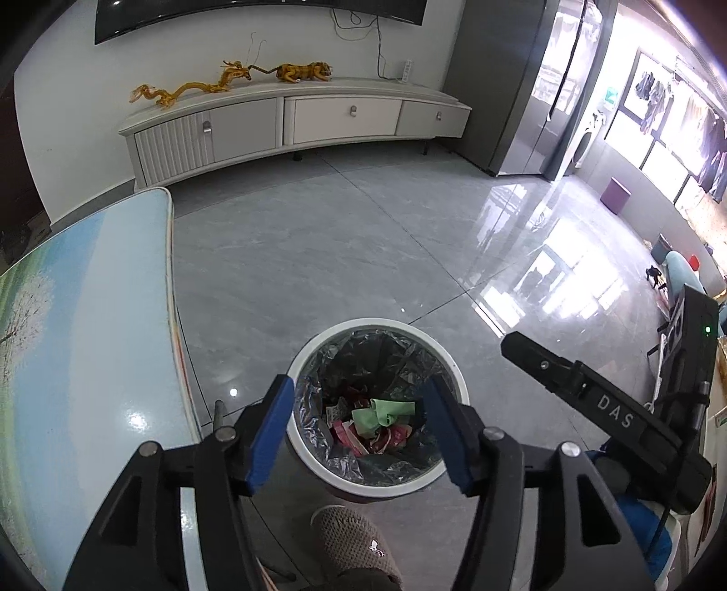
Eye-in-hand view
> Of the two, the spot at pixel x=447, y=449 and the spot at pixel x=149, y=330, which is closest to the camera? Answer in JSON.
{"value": "spot at pixel x=447, y=449"}
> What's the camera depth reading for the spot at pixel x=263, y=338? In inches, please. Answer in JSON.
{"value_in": 25}
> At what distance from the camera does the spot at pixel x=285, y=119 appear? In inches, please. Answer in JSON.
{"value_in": 35}
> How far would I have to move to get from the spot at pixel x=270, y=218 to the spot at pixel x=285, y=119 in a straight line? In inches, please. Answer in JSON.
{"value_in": 17}
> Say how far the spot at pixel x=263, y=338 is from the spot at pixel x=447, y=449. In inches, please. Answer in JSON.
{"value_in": 25}
